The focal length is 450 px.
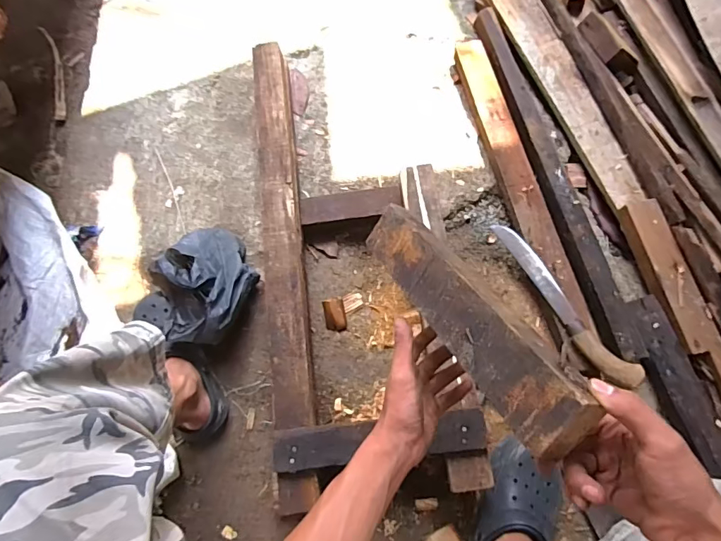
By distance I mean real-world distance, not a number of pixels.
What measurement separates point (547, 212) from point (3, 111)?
4.120 feet

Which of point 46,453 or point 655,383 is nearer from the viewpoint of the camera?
point 46,453

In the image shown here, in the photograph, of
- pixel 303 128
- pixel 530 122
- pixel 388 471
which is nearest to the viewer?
pixel 388 471

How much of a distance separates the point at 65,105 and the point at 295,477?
1008mm

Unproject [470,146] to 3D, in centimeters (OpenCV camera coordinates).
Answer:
(24.1, -27.0, 98.9)

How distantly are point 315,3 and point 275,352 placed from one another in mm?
930

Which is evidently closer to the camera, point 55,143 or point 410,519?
point 410,519

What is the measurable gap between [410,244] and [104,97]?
95.6 centimetres

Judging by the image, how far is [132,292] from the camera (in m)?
0.94

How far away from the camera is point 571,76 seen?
992mm

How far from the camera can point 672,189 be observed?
2.861 feet

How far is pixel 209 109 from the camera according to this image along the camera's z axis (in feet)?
3.47

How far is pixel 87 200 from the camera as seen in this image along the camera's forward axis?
98.5 centimetres

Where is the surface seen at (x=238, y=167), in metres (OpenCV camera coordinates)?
(-0.268, -0.228, 0.999)

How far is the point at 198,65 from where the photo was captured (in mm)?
1106

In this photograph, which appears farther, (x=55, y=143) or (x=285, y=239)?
(x=55, y=143)

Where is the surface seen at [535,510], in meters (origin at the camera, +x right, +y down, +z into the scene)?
(0.267, 0.367, 0.694)

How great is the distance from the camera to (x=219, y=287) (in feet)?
2.62

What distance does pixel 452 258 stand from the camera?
473mm

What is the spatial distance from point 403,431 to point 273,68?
2.629 ft

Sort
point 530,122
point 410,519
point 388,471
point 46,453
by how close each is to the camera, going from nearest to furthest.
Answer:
point 46,453 → point 388,471 → point 410,519 → point 530,122

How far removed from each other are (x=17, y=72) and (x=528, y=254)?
4.105 ft

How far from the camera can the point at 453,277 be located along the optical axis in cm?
44.4
